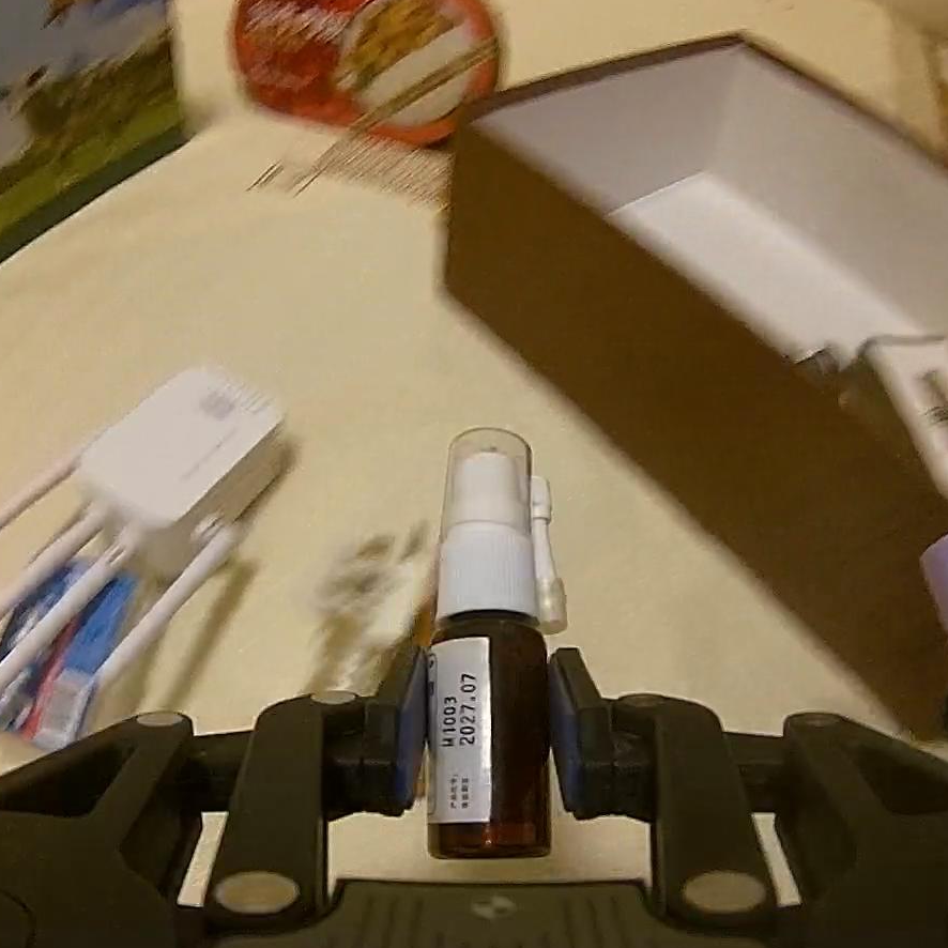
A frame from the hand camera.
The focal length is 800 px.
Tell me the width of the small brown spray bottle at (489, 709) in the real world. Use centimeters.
Around 2.1 centimeters, I'd say.
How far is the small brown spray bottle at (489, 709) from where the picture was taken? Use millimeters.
133 millimeters.
